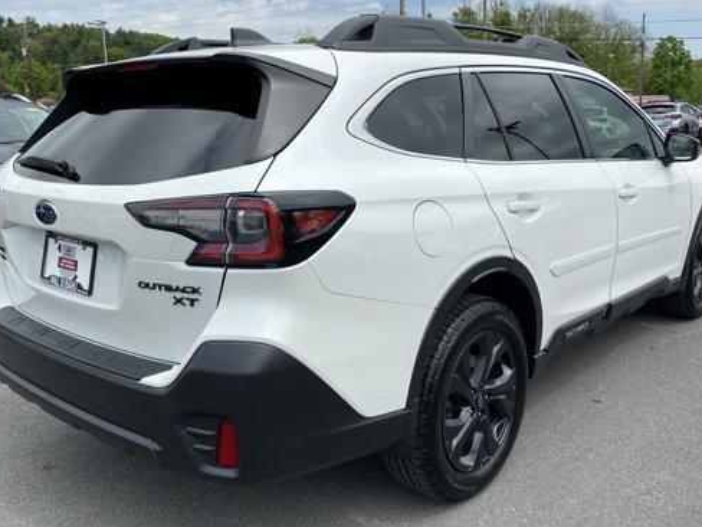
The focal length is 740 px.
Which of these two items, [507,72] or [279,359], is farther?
[507,72]

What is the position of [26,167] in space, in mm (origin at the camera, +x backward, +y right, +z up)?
(-3005, -1323, 391)

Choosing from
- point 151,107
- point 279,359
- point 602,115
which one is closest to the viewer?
point 279,359

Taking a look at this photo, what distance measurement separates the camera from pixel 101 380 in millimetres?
2394

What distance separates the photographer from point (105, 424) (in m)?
2.45

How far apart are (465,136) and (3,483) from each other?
7.98 ft

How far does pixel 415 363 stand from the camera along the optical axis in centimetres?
255

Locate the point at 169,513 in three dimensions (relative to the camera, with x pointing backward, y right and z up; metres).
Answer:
(-2.93, -0.72, -0.99)

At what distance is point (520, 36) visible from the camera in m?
3.97

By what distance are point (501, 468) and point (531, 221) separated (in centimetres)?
106

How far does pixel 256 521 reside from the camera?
113 inches

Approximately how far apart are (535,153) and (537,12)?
63.8 metres

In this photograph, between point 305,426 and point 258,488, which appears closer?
point 305,426

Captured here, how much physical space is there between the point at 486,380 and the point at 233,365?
4.09 feet

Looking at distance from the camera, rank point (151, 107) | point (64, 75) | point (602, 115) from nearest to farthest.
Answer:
point (151, 107), point (64, 75), point (602, 115)

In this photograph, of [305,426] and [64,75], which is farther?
[64,75]

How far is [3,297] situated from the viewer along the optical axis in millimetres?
3090

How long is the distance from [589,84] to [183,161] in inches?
99.7

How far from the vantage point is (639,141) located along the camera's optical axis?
4.27m

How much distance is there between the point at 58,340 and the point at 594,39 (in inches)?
2655

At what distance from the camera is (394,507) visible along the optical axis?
116 inches

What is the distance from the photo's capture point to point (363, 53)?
270cm

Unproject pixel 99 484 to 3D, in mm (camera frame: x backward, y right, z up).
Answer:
(-3148, -1066, -937)
